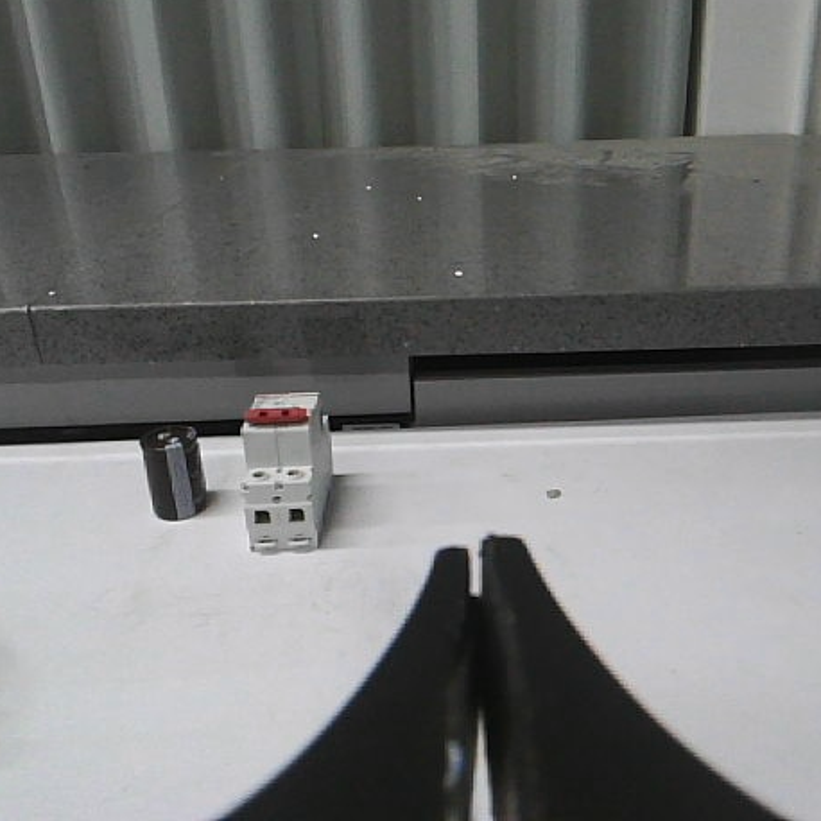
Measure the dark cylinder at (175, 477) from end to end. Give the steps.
Actual size ≈ 5.1 cm
Endpoints: (166, 428), (184, 519)
Size in the image = √((184 − 166)² + (519 − 428)²) = 93 px
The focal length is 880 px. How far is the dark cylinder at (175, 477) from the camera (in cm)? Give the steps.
Depth = focal length × actual size / size in the image = 880 × 5.1 / 93 = 48.3 cm
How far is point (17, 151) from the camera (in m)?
1.14
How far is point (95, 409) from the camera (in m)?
0.58
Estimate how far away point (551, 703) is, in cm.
7.6
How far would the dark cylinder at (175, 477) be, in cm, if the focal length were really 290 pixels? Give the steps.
Depth = focal length × actual size / size in the image = 290 × 5.1 / 93 = 15.9 cm
